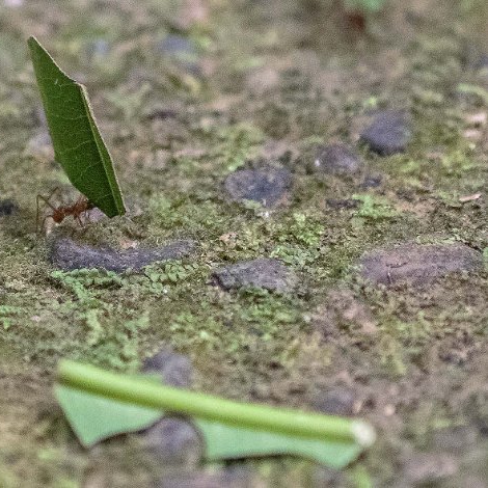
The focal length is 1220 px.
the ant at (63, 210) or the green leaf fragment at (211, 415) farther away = ant
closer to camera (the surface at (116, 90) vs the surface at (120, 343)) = surface at (120, 343)
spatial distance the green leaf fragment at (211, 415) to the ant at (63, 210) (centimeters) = 4.5
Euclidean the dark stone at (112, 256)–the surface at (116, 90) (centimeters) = 4.5
